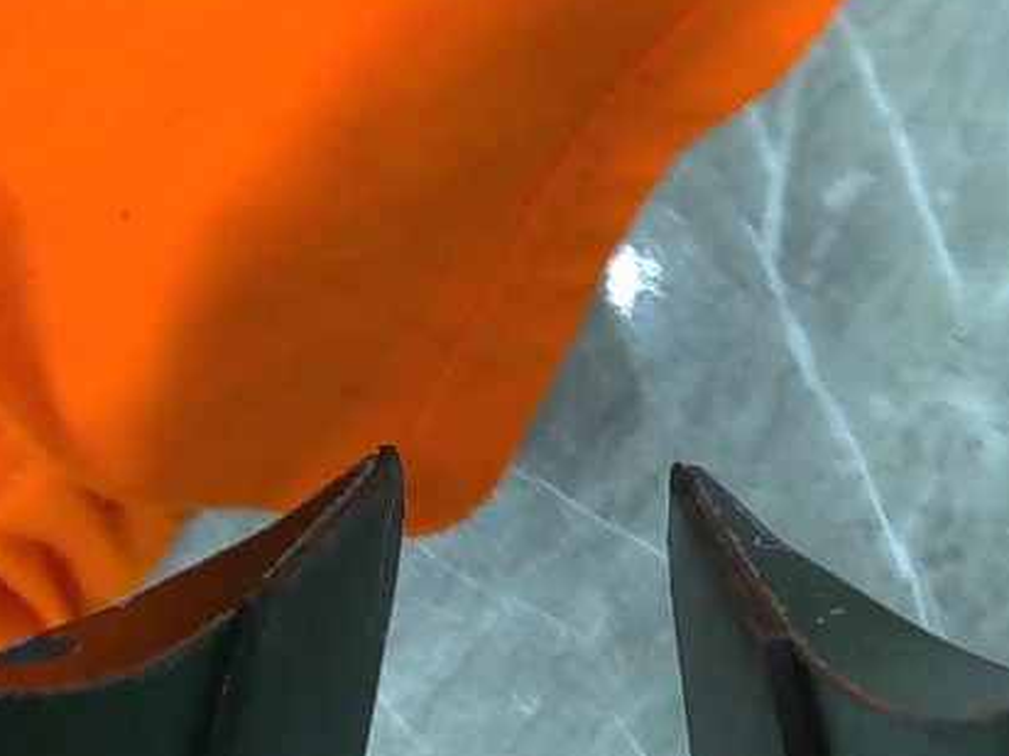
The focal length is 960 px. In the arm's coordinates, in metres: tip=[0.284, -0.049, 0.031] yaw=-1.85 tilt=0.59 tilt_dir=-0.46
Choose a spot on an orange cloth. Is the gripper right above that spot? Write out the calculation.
Orange cloth: pixel (241, 111)
Going straight down, the gripper lands at: (525, 438)
Offset right in the picture ≈ -0.042 m
Offset up in the picture ≈ 0.056 m
Picture right, in the arm's axes = (cos(yaw), sin(yaw)) = (cos(-1.85), sin(-1.85)) = (-0.276, -0.961)
Picture up, in the arm's axes = (-sin(yaw), cos(yaw)) = (0.961, -0.276)
Move = offset right × picture right + offset up × picture up = -0.042 × (-0.276, -0.961) + 0.056 × (0.961, -0.276) = (0.065, 0.025) m
Goal = tip + move = (0.284, -0.049) + (0.065, 0.025) = (0.349, -0.024) m
Distance to move = √(0.065² + 0.025²) = 0.070 m
Lined up (within 0.02 m)? 0.070 ≥ 0.02, so no
